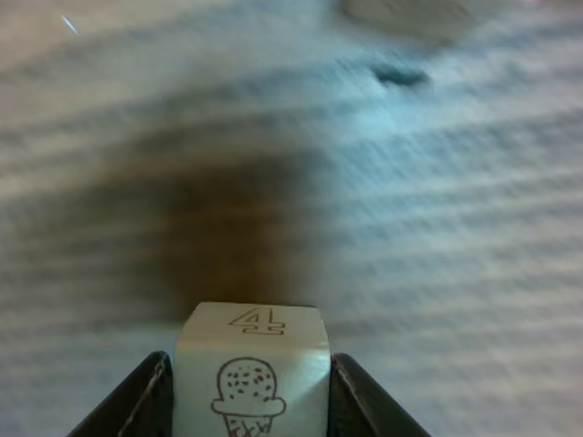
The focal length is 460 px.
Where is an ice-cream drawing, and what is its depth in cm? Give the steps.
Position in the image: (247, 403)
Opposite edges: (224, 421), (277, 397)
Size in the image = sqrt((277 - 224)**2 + (421 - 397)**2) = 58 px
True size ~ 1.1 cm
Distance = focal length * true size / size in the image = 460 * 1.1 / 58 = 8.7 cm
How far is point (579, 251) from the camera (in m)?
0.113
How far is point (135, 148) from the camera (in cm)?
11.6
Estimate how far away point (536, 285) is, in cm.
11.4
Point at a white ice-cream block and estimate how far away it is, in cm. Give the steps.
Position in the image: (250, 355)
Opposite edges: (175, 384), (329, 387)
Size in the image = sqrt((329 - 175)**2 + (387 - 384)**2) = 154 px
True size ~ 2.9 cm
Distance = focal length * true size / size in the image = 460 * 2.9 / 154 = 8.7 cm
